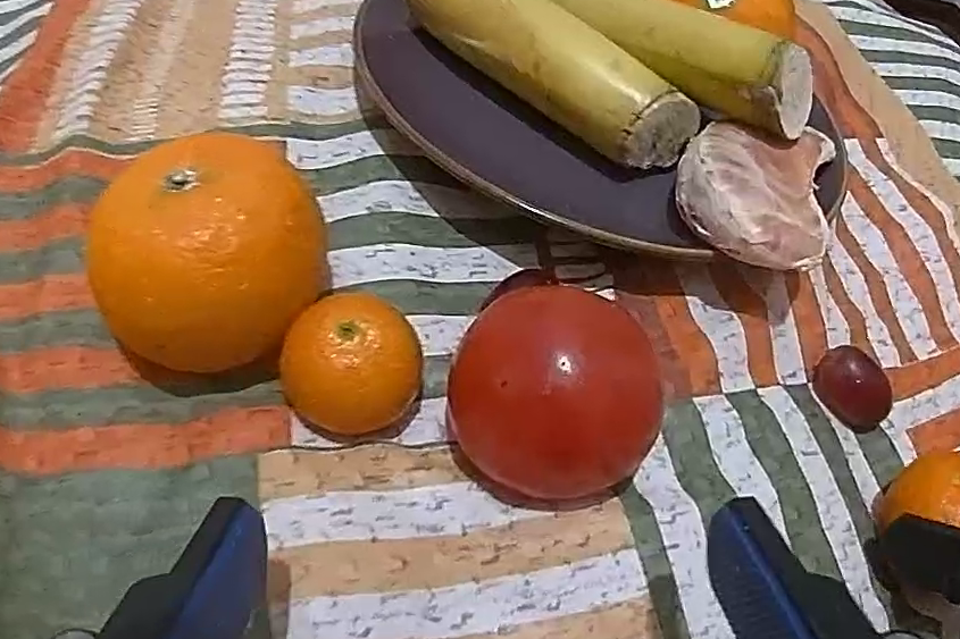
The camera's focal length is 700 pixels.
### Would a person carrying the red tomato at [552, 378] over to the dark fruit at [849, 384] have to move it toward the right or the left side of the photo?
a: right
b: left
a

### To put the dark fruit at [849, 384] at the dark round plate at [470, 127], which way in the frame must it move? Select up or down.
a: down
b: up
b

### Going by the photo, to move the dark round plate at [470, 127] to where the dark fruit at [849, 384] is, would you go right or left?
a: right
b: left
a

### If the fingers spread to 1 inch, is the red tomato at [552, 378] too wide for them?
a: No
b: Yes
b

